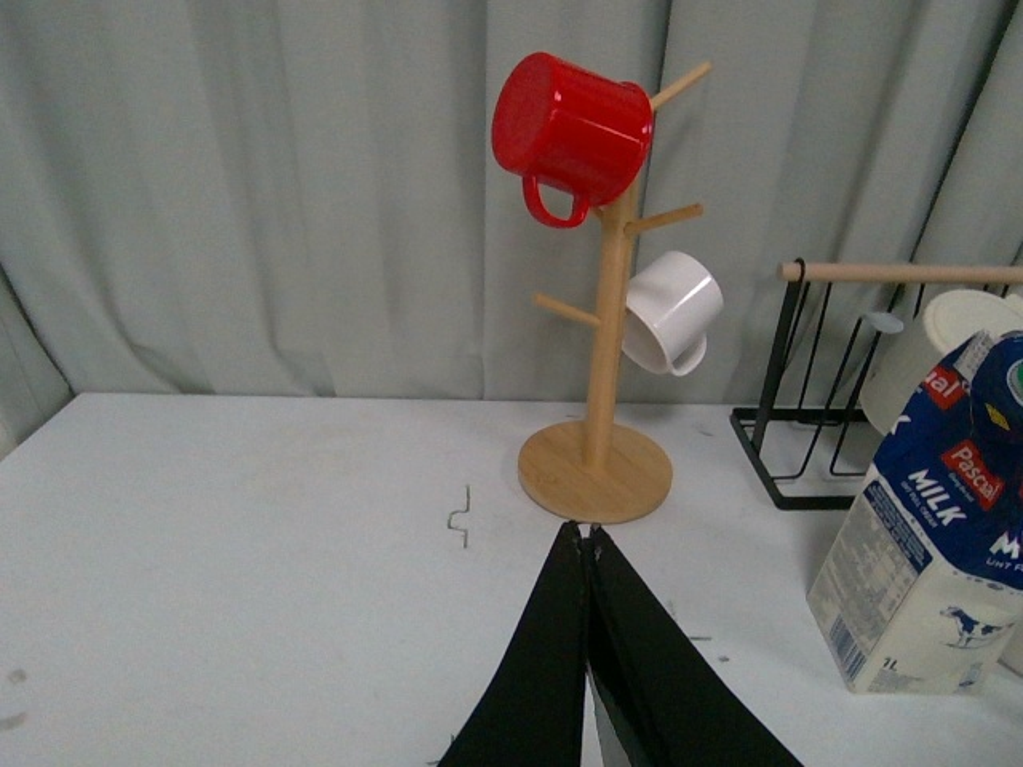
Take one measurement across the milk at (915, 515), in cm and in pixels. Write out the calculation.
True size ≈ 16.9 cm
Edge pixels: (915, 392), (915, 692)
Size in the image = 692 − 392 = 300 px
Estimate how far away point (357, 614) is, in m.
0.41
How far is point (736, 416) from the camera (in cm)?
59.2
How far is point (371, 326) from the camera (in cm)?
55.8
